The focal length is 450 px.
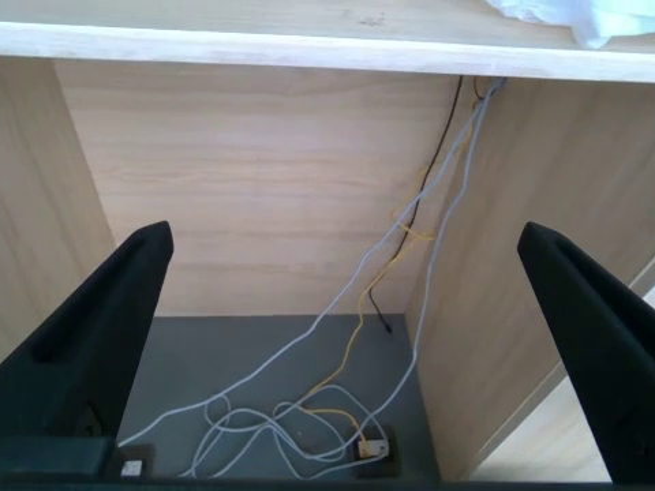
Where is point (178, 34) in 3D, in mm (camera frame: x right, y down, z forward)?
(-80, -113, 249)

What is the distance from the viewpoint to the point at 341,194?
0.945 m

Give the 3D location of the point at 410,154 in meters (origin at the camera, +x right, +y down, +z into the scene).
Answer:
(0.159, -0.171, 0.889)

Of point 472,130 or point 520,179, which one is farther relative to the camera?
point 472,130

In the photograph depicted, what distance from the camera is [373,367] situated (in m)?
1.138

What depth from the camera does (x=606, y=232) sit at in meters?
0.533

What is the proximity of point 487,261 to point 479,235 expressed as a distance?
53 mm

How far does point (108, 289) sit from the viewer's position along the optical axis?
0.100 meters

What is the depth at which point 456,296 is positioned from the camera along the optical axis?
0.915 metres

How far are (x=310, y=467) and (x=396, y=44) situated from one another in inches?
37.12

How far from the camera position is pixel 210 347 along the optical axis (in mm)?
1138

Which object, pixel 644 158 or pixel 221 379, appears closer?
pixel 644 158

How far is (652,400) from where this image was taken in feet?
0.273

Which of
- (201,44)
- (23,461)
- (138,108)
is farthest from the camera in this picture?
(138,108)

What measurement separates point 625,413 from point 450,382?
914 millimetres

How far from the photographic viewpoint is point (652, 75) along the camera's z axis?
286 millimetres

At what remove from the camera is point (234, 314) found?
47.42 inches

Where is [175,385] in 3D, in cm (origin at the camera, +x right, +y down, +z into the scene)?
(-35.5, 33.1, 106.8)

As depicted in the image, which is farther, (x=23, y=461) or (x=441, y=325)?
(x=441, y=325)

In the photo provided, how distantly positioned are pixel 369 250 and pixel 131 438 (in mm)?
671

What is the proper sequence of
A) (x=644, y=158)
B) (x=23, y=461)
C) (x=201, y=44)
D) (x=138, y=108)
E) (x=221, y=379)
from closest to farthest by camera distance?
(x=23, y=461), (x=201, y=44), (x=644, y=158), (x=138, y=108), (x=221, y=379)

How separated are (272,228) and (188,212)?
17.7cm

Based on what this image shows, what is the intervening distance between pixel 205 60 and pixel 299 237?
77.3cm
